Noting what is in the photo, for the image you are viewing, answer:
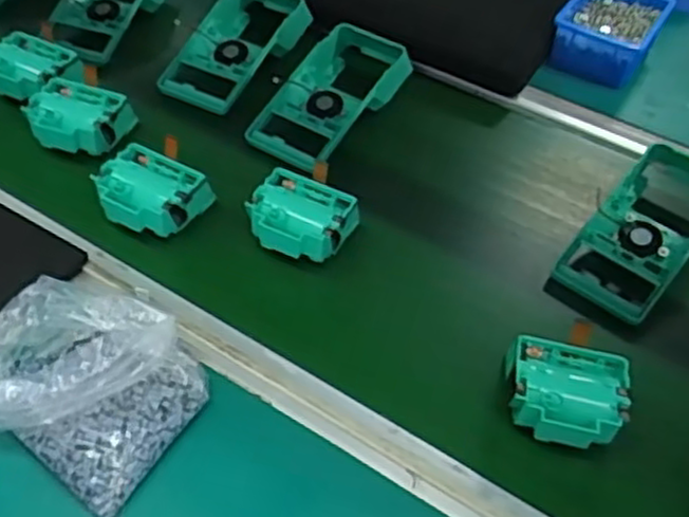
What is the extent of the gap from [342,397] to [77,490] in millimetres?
180

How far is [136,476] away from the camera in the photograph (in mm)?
443

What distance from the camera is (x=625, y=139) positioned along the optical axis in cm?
75.2

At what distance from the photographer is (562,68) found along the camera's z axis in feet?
2.739

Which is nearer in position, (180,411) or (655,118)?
(180,411)

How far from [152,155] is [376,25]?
0.347 metres

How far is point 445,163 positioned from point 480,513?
0.396 metres

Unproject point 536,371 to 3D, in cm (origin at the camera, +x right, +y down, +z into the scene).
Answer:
(12.7, 7.5, 50.4)

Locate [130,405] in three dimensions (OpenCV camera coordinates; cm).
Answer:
(-13.4, 9.2, 46.6)

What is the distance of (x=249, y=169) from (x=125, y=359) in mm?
259

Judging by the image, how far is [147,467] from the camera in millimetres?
449

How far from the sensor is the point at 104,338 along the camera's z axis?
0.446 metres

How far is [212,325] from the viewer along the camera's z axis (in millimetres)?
546

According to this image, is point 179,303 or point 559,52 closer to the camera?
point 179,303

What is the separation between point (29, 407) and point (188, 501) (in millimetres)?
111

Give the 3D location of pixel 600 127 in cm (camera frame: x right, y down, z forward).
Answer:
(25.8, -13.2, 77.1)

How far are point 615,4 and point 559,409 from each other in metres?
0.585

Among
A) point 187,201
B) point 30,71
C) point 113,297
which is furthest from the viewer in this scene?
point 30,71

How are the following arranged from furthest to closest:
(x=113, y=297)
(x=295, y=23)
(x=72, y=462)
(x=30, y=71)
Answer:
(x=295, y=23) > (x=30, y=71) > (x=113, y=297) > (x=72, y=462)

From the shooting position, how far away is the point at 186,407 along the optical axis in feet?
1.565

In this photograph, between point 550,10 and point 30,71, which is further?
point 550,10

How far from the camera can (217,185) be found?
25.75 inches

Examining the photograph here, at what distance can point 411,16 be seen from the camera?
33.86 inches
